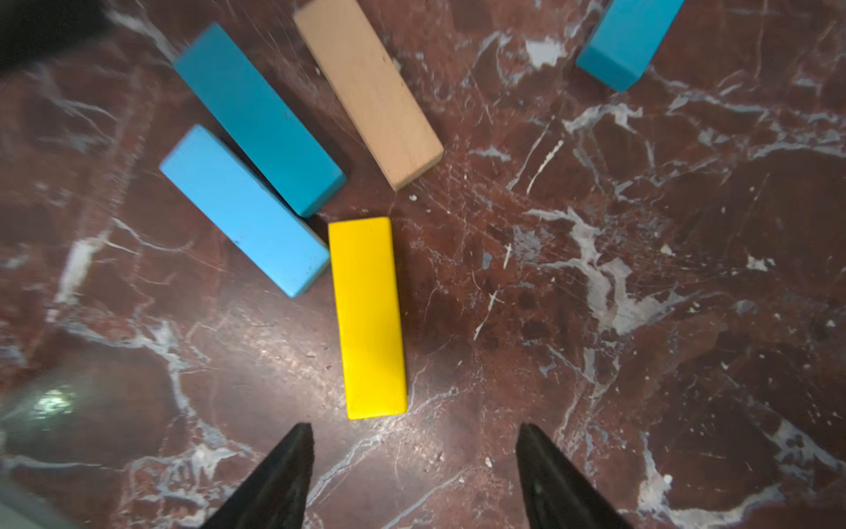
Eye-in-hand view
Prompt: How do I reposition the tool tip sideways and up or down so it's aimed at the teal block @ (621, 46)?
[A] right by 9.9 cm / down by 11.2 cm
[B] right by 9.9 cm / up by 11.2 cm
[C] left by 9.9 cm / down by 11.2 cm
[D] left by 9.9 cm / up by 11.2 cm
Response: [B]

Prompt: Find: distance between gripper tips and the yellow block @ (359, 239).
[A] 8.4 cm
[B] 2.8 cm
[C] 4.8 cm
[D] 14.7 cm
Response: [A]

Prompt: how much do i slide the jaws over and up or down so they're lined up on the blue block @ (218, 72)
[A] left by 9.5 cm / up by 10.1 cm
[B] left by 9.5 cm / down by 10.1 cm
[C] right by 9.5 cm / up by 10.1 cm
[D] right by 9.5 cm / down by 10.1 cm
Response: [A]

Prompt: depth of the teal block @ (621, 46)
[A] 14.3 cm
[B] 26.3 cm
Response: [A]

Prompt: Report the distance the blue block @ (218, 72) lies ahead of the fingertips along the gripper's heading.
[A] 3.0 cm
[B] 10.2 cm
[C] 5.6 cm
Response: [B]

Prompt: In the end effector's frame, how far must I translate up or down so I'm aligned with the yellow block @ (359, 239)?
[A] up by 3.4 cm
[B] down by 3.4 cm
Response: [A]

